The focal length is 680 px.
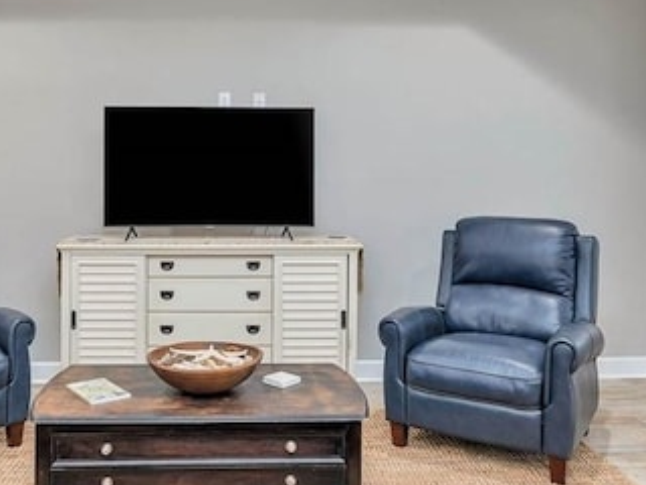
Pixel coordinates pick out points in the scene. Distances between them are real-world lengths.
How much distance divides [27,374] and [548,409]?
2.33 meters

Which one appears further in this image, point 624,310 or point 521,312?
point 624,310

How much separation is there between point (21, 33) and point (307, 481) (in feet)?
10.6

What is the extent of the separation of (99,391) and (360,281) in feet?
6.70

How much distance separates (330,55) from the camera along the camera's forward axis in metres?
4.33

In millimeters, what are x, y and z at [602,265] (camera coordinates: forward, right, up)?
(4743, 1790, -139)

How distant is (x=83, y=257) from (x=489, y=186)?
102 inches

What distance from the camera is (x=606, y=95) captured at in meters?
4.63

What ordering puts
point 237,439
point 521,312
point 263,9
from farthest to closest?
point 263,9 > point 521,312 > point 237,439

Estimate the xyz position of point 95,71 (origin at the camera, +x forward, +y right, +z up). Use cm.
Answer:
(409, -143, 107)

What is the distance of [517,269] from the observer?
362 cm

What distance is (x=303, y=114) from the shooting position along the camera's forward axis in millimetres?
4088

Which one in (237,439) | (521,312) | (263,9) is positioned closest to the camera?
(237,439)

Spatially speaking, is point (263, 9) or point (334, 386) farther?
point (263, 9)

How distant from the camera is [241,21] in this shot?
13.8 feet

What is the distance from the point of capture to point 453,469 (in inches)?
124

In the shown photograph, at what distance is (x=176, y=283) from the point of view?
3.79 meters

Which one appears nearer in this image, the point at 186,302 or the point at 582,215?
the point at 186,302

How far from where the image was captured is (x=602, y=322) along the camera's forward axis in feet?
15.6

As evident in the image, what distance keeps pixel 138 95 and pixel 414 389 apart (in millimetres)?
2398

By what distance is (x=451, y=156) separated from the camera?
4.50 m

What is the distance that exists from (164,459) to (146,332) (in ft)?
5.14

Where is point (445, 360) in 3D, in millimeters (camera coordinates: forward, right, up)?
(3214, 534, -526)
